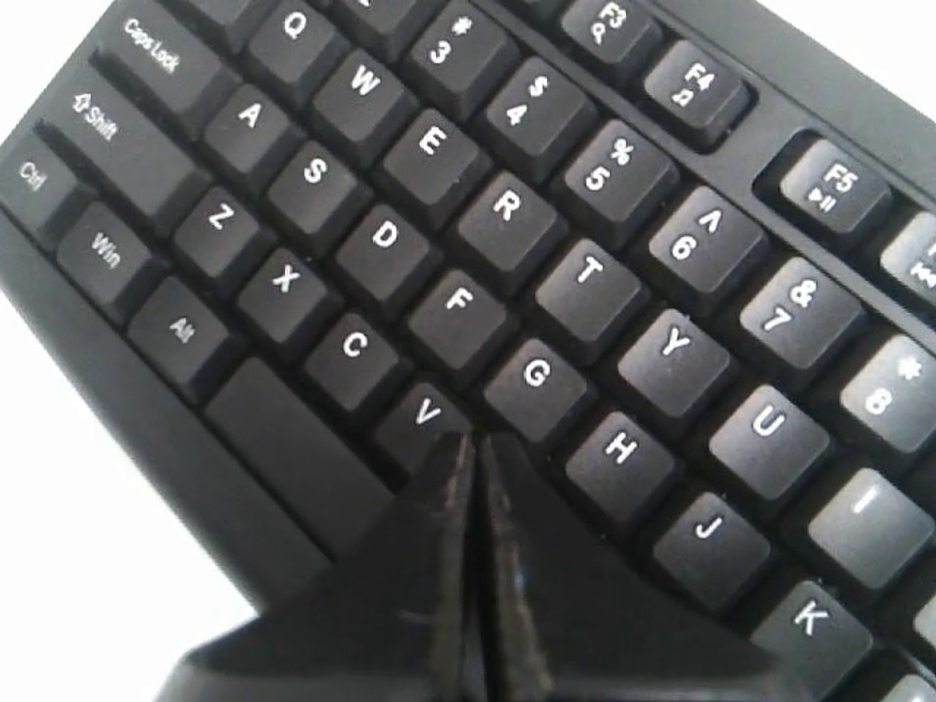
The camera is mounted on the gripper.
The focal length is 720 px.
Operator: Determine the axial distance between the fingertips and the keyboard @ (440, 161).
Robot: 3.5 centimeters.
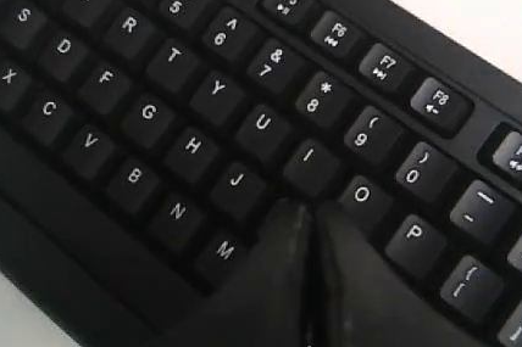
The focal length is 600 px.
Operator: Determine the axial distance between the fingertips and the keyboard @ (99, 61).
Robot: 9.4 centimeters.
